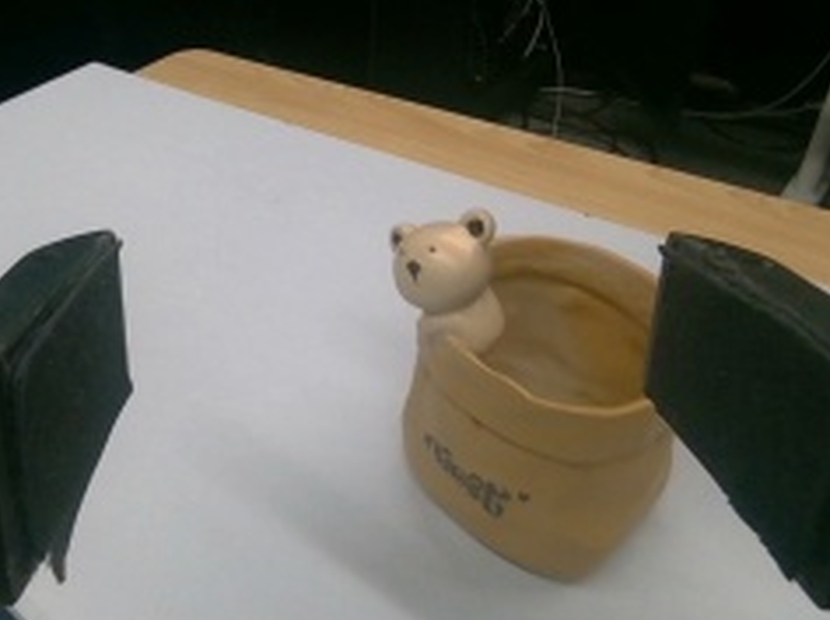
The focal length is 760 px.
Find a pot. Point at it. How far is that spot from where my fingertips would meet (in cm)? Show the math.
Where the fingertips would meet: at (380, 310), depth: about 11.2 cm
Pot: at (534, 429), depth: about 19.4 cm
Ahead = object depth - fingertip depth = 19.4 - 11.2 = 8.2 cm
Right of the fingertips: about 4.6 cm
Down from the fingertips: about 3.6 cm
Distance = sqrt(ahead^2 + right^2 + down^2) = sqrt(8.2^2 + 4.6^2 + 3.6^2) = 10.1 cm
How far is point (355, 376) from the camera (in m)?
0.309
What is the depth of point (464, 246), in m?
0.204
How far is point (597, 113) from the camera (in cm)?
188.2
